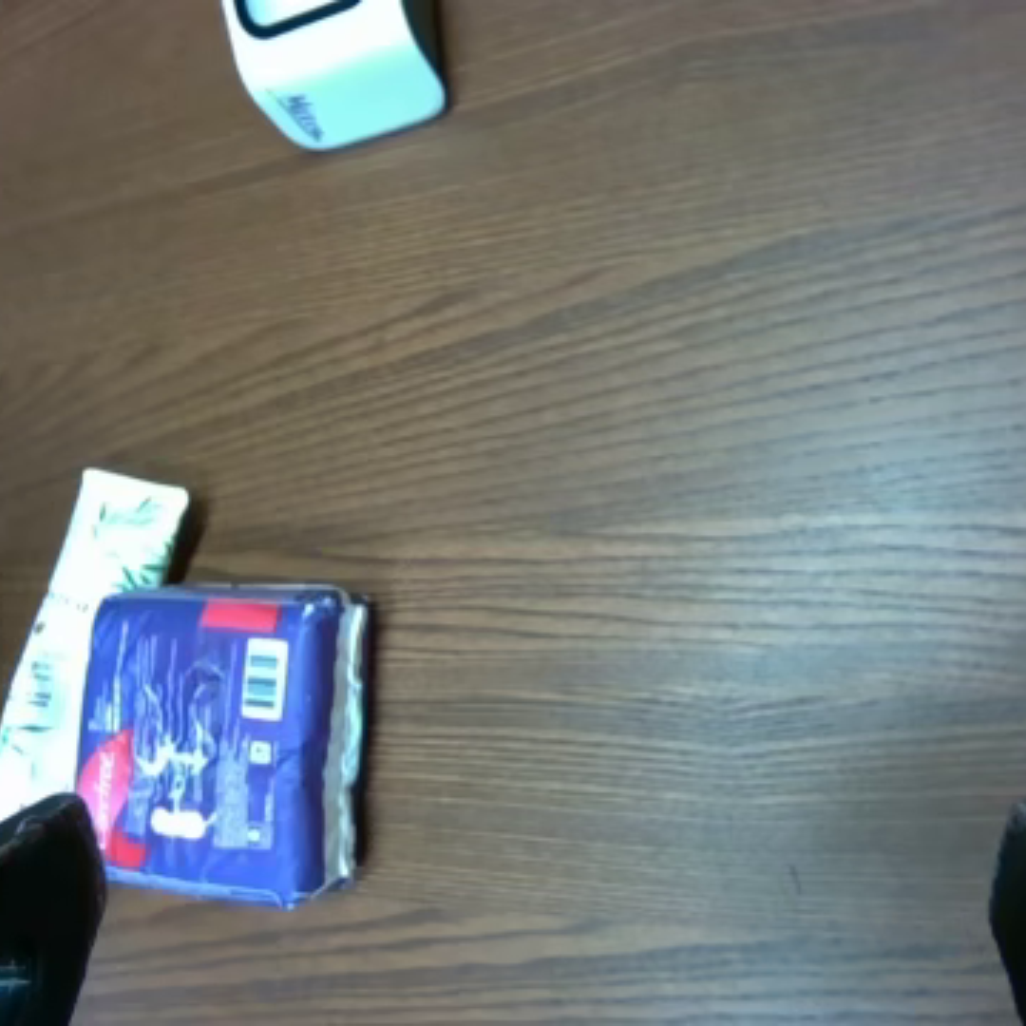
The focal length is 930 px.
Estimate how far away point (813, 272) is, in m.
0.39
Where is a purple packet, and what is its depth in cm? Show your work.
Position in the image: (223, 725)
Edge pixels: (209, 897), (232, 587)
Span in pixels = sqrt((232 - 209)^2 + (897 - 587)^2) = 311 px
Actual span: about 13.1 cm
Depth = focal length * actual span / span in pixels = 930 * 13.1 / 311 = 39.2 cm
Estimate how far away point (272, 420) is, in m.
0.48
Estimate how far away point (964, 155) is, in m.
0.38
